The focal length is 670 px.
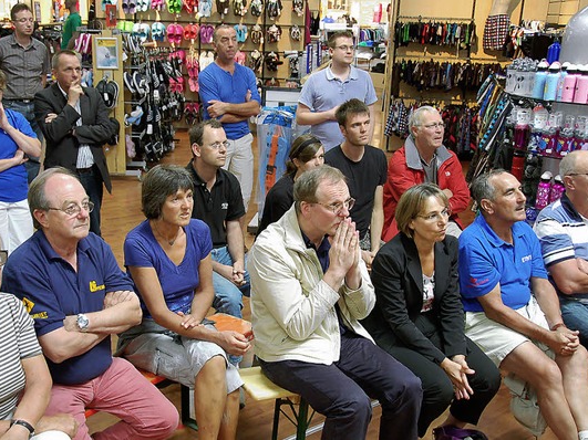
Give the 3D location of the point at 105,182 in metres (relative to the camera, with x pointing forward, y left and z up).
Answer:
(4.75, 1.34, 0.26)

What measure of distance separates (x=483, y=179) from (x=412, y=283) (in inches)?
30.0

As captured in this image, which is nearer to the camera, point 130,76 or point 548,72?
point 548,72

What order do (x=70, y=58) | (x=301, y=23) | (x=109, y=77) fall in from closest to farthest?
1. (x=70, y=58)
2. (x=109, y=77)
3. (x=301, y=23)

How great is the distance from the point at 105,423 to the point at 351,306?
1.36 meters

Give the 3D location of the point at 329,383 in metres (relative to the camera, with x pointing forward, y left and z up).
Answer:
(2.62, -0.14, -0.64)

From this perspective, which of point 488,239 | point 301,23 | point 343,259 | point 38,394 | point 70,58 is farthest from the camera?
point 301,23

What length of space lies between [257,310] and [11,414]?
101 centimetres

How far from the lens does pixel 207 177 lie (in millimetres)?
3666

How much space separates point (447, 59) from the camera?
11.5 m

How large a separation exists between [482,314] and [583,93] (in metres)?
2.07

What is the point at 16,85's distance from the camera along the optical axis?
253 inches

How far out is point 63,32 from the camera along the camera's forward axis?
8.25 m

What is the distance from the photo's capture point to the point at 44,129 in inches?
175

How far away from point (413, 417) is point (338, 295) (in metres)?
0.61

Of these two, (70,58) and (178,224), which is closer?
(178,224)

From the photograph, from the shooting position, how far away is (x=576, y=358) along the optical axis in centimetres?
318

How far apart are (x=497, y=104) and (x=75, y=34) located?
4.97 m

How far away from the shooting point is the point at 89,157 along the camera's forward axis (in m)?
4.60

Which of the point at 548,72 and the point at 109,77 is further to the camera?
the point at 109,77

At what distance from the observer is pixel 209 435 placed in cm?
267

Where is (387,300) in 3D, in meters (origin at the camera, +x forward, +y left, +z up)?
(2.96, -0.41, -0.35)

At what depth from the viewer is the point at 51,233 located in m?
2.49
